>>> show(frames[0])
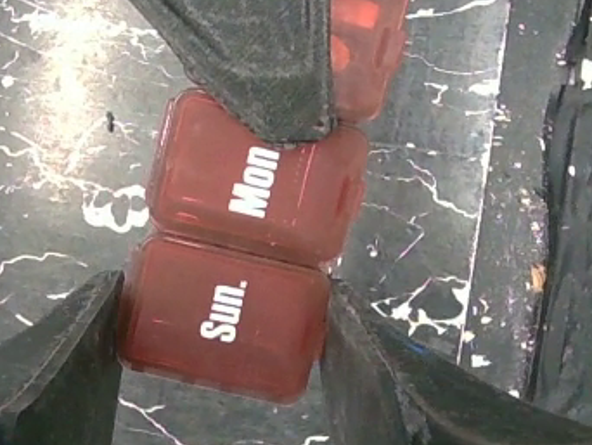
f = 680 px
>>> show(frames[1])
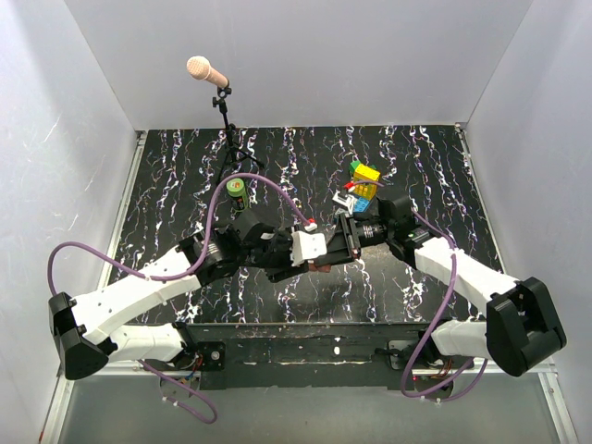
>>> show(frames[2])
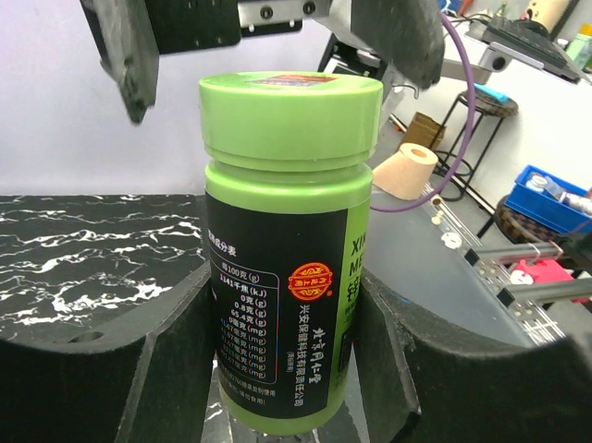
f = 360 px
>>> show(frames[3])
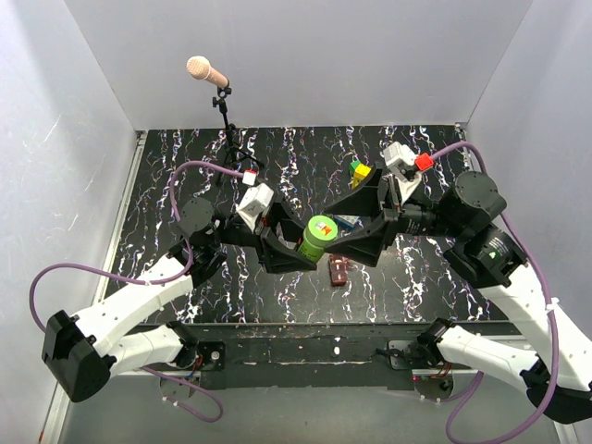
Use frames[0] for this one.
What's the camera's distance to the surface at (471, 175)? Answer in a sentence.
I'd say 336 mm.

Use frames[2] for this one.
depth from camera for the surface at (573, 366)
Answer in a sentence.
That's 35 mm.

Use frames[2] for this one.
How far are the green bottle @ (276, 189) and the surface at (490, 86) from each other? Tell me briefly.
About 2859 mm apart.

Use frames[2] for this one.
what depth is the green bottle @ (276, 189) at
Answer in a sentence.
It's 86 mm away.

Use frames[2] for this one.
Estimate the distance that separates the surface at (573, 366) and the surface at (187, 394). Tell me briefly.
approx 87 mm

